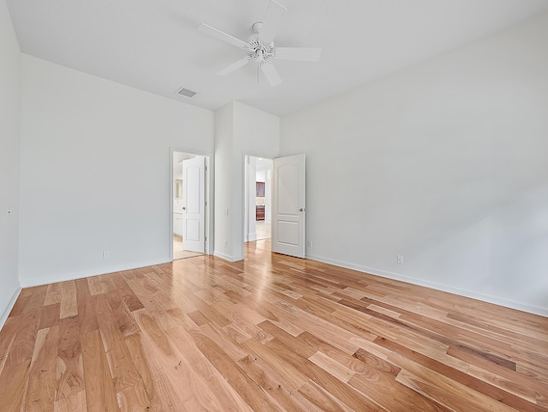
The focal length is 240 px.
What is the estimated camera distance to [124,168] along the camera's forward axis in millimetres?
3921

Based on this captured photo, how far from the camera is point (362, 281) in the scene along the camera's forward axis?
3523mm

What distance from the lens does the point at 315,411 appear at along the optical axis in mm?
1351

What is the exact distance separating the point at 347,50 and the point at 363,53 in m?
0.25

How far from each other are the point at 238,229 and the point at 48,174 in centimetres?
293

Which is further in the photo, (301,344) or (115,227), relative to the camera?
(115,227)

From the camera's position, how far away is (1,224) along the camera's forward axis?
230 centimetres

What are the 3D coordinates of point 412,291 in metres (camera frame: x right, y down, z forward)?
(1.81, 1.12, 3.12)

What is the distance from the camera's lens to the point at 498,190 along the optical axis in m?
2.76

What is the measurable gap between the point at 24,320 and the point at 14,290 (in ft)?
2.99

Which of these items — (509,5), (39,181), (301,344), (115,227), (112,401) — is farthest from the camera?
(115,227)

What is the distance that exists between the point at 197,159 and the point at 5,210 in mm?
3153

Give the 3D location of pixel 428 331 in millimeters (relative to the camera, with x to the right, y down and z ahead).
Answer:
(1422, 1155, 2206)

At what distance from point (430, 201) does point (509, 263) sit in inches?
41.6

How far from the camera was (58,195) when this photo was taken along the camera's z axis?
3.35 m

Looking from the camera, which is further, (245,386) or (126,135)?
(126,135)

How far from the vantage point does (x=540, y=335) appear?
7.06ft

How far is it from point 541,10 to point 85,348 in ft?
17.4

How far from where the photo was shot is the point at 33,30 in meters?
2.69

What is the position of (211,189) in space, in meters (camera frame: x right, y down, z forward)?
(-1.31, -0.34, 5.00)

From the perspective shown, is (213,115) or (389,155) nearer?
(389,155)

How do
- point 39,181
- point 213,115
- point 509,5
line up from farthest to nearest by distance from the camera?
point 213,115, point 39,181, point 509,5

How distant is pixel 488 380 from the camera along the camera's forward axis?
1.61 meters
